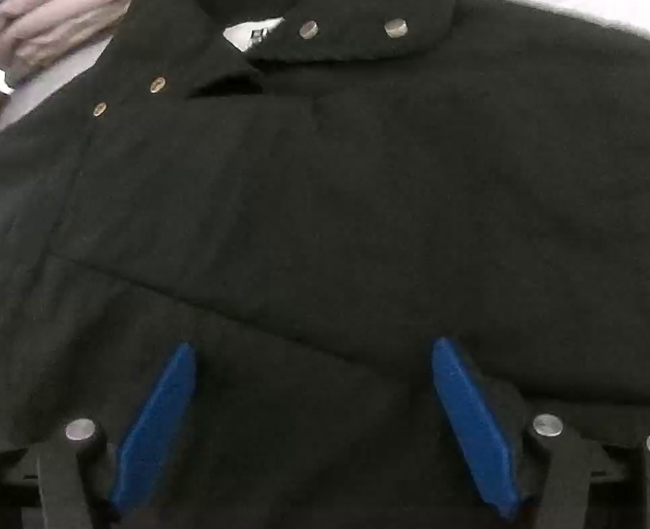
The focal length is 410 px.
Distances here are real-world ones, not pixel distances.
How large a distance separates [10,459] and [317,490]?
83 millimetres

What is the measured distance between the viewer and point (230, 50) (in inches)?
8.77

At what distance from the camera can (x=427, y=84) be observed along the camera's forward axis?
17.4 centimetres

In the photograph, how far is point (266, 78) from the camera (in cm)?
20.4

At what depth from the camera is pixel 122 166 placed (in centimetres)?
19.2

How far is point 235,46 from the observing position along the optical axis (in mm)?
225

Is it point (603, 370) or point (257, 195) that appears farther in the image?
point (257, 195)

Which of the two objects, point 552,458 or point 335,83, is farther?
point 335,83

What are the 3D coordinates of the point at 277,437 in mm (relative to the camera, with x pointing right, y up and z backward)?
(-14, -52, -117)

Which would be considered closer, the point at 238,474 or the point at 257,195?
the point at 238,474

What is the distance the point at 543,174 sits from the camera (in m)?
0.138

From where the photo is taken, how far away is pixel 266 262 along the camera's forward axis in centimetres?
14.7

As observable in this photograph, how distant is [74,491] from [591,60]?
0.250 m

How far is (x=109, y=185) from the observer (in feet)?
0.615

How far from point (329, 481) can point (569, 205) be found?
122 mm

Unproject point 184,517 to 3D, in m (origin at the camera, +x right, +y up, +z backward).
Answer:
(-0.045, -0.084, -0.111)

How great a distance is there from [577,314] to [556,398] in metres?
0.027

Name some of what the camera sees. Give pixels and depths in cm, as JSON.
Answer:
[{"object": "coat", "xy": [447, 195], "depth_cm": 14.3}]
